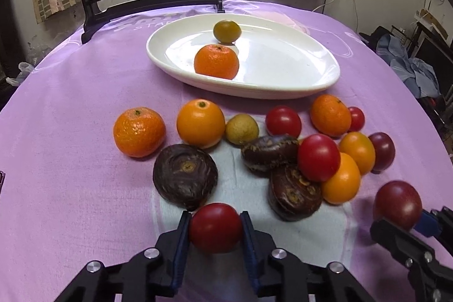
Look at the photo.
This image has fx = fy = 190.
80mm of clearance, enough for the dark brown fruit at pixel (185, 172)? (yes/no) Yes
gripper aperture needed for the red tomato at pixel (216, 232)? 30mm
What's the 3D distance the red tomato at pixel (216, 232) to the dark brown fruit at pixel (185, 172)? 43mm
which of the red tomato at pixel (216, 232) and the white plate does the camera see from farther away The white plate
